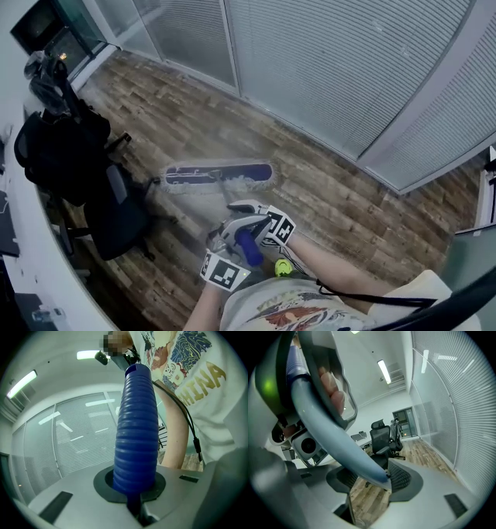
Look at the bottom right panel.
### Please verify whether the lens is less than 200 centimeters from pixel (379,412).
no

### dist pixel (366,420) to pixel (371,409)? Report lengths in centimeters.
87.8

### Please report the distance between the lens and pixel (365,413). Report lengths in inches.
167.9

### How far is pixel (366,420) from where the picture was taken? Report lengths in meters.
4.322

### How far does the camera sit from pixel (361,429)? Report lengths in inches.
182.3

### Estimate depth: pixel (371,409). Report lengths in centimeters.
401.5

